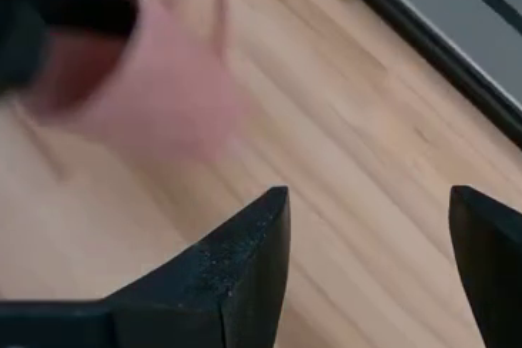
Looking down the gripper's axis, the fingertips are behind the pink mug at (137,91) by 12.2 centimeters.
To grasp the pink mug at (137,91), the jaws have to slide left.
